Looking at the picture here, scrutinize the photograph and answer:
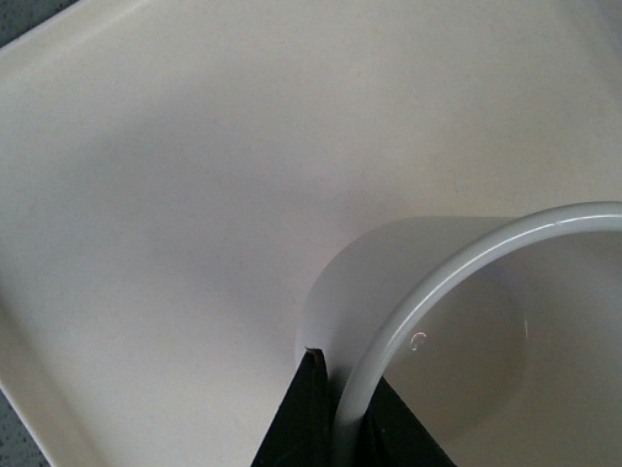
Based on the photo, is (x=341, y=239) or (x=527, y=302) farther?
(x=341, y=239)

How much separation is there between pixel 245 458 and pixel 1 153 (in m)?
0.161

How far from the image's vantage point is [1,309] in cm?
19.0

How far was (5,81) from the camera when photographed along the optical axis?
20.2 centimetres

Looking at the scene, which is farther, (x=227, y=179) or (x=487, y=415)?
(x=227, y=179)

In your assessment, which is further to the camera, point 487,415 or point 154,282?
point 154,282

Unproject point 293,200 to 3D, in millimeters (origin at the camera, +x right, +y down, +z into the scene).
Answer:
(-7, -14, 208)

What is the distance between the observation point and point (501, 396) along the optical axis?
6.61 inches

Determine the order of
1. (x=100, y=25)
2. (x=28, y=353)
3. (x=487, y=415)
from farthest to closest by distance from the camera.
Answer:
(x=100, y=25) > (x=28, y=353) > (x=487, y=415)

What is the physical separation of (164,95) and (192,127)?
0.060ft

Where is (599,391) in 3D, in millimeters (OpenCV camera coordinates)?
(82, 45, 140)

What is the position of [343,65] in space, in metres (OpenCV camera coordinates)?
(0.014, -0.072, 0.218)

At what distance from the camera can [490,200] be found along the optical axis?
0.216 metres

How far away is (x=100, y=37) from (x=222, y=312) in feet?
0.420

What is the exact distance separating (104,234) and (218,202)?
0.049m

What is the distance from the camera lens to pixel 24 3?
0.670ft

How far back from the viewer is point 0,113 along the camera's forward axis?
0.656 feet

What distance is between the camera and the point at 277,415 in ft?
0.246

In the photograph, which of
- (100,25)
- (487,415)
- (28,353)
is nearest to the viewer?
(487,415)

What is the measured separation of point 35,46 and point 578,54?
0.776ft

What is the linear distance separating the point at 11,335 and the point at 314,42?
0.176 metres

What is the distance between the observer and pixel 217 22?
0.707 ft

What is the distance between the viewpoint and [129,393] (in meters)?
0.192
